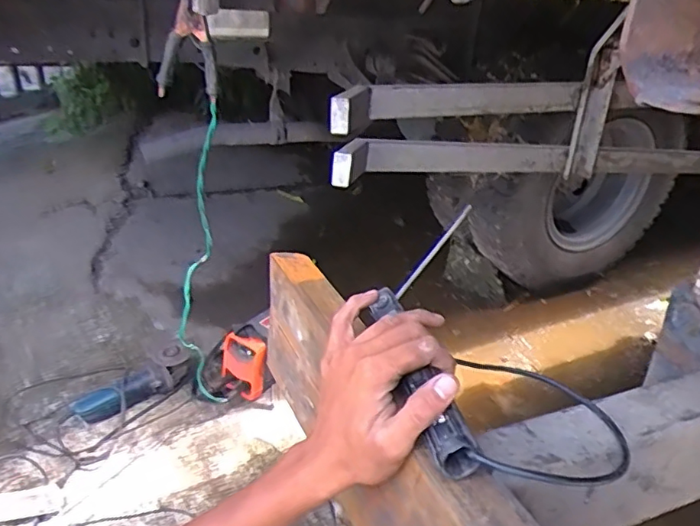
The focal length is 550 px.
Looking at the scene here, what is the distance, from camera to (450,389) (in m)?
0.354

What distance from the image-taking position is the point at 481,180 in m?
1.669

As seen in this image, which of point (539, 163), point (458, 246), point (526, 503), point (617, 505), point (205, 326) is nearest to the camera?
point (526, 503)

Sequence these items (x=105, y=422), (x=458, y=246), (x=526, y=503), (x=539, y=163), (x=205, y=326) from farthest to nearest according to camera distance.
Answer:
1. (x=458, y=246)
2. (x=205, y=326)
3. (x=105, y=422)
4. (x=539, y=163)
5. (x=526, y=503)

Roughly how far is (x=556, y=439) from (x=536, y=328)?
141.0 cm

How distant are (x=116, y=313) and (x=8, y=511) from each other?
0.603 metres

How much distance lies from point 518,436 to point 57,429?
1.162 metres

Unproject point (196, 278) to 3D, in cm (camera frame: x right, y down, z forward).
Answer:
(-48.9, 5.0, 176.4)

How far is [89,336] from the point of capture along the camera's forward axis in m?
1.494

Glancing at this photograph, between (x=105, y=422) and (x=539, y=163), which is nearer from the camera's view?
(x=539, y=163)

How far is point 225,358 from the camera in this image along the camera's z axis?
1323 millimetres

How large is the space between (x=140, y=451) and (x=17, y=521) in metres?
0.247

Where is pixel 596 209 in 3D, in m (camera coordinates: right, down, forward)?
(0.830, -0.181, 1.860)

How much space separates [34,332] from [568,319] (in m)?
1.626

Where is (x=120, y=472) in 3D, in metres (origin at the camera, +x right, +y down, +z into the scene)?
(-0.480, 0.438, 1.154)

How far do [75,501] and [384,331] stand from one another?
3.251ft

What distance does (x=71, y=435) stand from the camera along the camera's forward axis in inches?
47.90

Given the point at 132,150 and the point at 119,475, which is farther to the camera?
the point at 132,150

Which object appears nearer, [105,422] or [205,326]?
[105,422]

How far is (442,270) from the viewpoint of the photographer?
6.017 feet

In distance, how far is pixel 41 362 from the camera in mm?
1451

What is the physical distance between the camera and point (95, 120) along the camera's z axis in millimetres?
2531

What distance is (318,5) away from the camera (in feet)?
2.928
